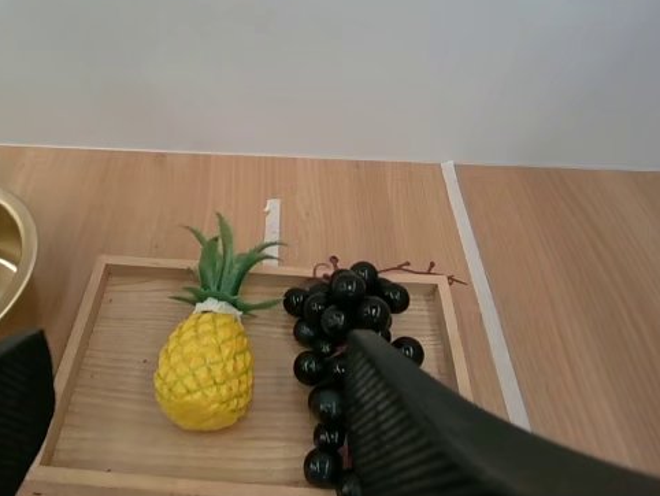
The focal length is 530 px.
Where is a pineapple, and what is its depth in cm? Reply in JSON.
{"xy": [204, 367], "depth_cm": 29.5}
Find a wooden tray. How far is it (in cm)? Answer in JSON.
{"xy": [112, 440], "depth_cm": 32.4}
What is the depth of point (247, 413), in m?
0.336
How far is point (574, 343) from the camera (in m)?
0.378
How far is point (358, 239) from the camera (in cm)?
44.6
